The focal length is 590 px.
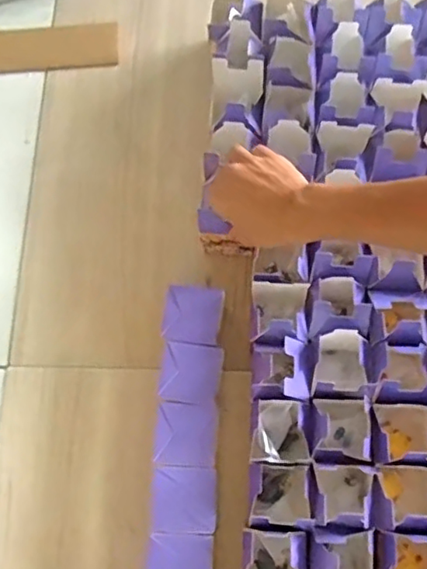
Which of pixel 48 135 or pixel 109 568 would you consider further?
pixel 48 135

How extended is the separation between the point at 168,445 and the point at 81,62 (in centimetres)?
51.9

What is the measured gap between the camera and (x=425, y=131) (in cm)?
66.7

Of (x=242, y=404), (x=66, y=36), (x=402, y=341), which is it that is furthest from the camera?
(x=66, y=36)

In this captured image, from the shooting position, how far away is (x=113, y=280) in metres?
0.689

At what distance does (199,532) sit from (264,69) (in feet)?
1.621

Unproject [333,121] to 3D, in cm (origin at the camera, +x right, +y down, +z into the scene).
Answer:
(13.1, -17.5, 64.4)

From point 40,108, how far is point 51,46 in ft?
0.321

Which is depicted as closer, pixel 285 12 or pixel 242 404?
pixel 242 404

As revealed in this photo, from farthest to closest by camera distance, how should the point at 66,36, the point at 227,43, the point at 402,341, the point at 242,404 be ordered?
1. the point at 66,36
2. the point at 227,43
3. the point at 242,404
4. the point at 402,341

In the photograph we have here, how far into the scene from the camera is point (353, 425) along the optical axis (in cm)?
58.3

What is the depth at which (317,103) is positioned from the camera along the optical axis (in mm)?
669

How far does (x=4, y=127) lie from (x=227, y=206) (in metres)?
0.394

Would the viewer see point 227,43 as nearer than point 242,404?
No

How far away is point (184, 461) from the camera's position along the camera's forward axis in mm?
566

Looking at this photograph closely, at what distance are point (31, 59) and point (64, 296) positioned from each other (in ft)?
1.122

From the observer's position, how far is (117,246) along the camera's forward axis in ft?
2.302

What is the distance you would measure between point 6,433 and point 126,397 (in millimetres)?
134

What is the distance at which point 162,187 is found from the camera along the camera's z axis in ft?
2.377

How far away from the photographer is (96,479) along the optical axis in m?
0.623

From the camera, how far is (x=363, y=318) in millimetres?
578

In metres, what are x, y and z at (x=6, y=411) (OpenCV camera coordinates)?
(-0.226, 0.141, 0.656)

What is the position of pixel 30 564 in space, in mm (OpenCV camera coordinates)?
(-182, 282, 589)
